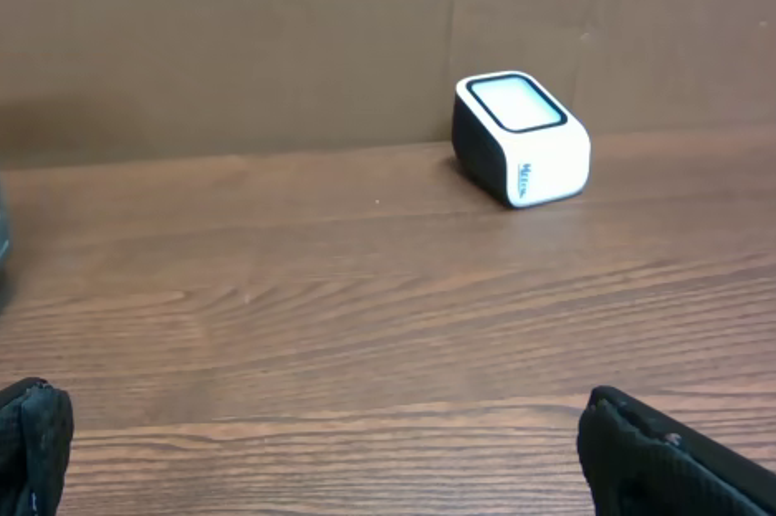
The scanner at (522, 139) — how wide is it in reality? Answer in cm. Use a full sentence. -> The real-world width of the scanner at (522, 139) is close to 11.9cm.
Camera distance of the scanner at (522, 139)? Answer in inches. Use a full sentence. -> The scanner at (522, 139) sits 18.3in from the camera.
